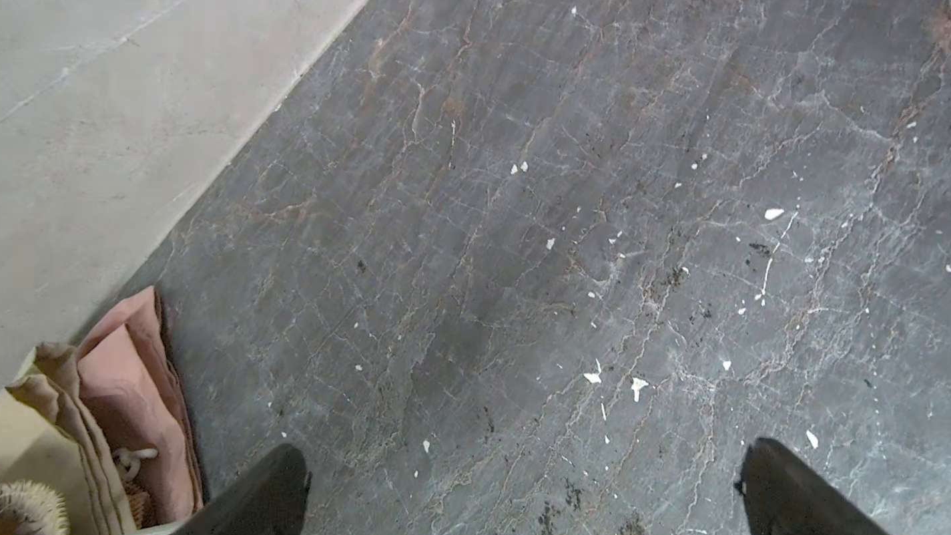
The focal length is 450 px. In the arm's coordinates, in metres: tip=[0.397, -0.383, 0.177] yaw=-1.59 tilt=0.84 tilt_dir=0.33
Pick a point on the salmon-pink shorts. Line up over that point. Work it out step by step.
Salmon-pink shorts: pixel (127, 381)
Where the gripper would land: (627, 418)
Offset right in the picture: about -0.368 m
Offset up in the picture: about 0.019 m
Picture right, in the arm's axes = (cos(yaw), sin(yaw)) = (cos(-1.59), sin(-1.59)) = (-0.019, -1.000)
Picture up, in the arm's axes = (-sin(yaw), cos(yaw)) = (1.000, -0.019)
Move = offset right * picture right + offset up * picture up = -0.368 * (-0.019, -1.000) + 0.019 * (1.000, -0.019) = (0.026, 0.368) m
Target = tip + move = (0.397, -0.383) + (0.026, 0.368) = (0.423, -0.015) m
Distance to move = sqrt(0.026^2 + 0.368^2) = 0.369 m
Lined up before the move (within 0.02 m)? 0.369 >= 0.02, so no
